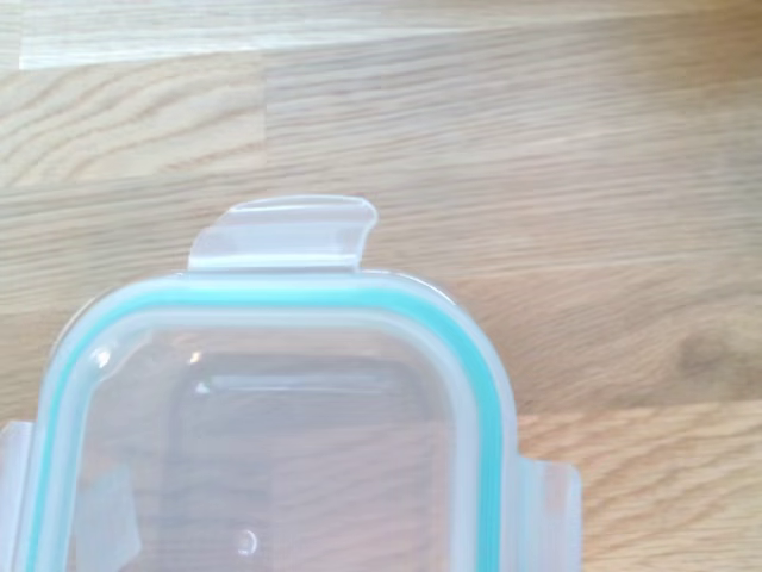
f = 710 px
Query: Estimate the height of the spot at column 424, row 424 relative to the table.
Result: 0.0 centimetres
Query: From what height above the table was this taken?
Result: 25.7 centimetres
